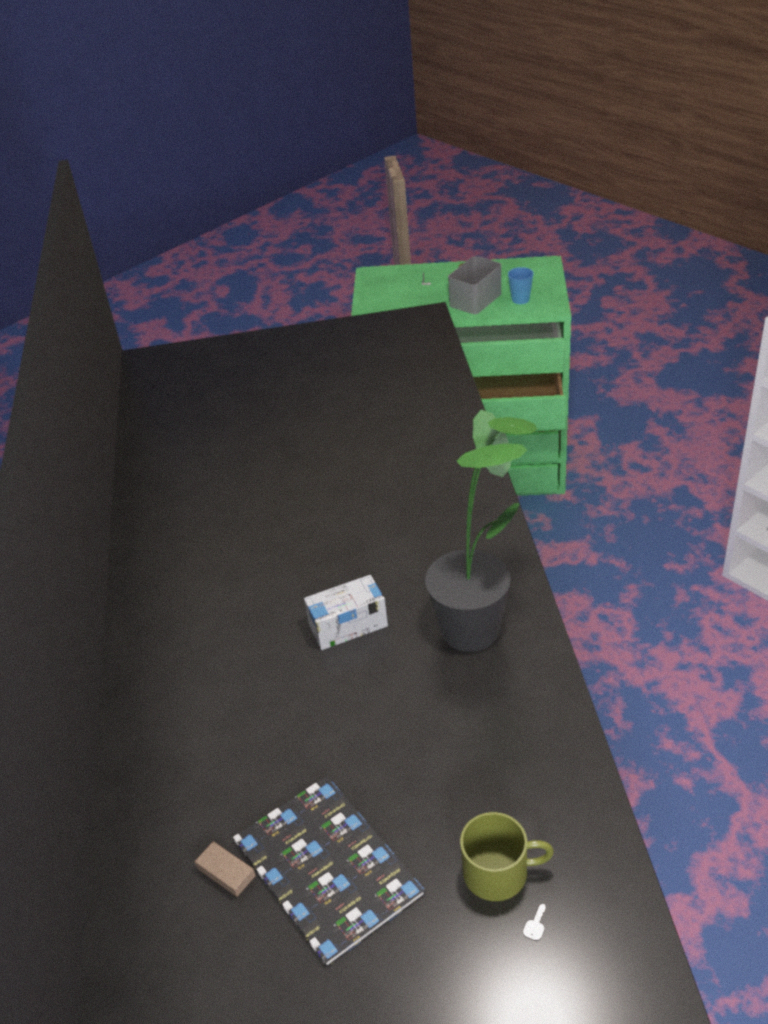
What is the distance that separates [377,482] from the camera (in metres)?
2.221

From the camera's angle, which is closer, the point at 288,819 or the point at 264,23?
the point at 288,819

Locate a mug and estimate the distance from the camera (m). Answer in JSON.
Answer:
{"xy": [497, 851], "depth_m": 1.578}

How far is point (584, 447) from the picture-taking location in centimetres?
332.8

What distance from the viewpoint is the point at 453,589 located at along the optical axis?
1804 mm

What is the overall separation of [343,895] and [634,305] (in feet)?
9.302

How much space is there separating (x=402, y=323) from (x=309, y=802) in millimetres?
1350

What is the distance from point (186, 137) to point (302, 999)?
3625 millimetres

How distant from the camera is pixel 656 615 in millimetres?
2801

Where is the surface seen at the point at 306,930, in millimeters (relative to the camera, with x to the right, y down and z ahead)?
(-106, 572, 1506)

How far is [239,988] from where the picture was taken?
146.4 centimetres

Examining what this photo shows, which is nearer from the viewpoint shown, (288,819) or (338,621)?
(288,819)

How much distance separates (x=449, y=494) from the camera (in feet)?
7.136

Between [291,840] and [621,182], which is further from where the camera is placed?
[621,182]

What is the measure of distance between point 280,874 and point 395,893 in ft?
0.553

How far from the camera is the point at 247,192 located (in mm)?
4642

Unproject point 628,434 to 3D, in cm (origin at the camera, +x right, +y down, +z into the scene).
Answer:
(74.5, -23.6, 335.7)

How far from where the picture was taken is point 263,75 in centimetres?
443.6

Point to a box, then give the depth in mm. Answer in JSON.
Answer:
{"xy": [225, 868], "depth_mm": 1576}
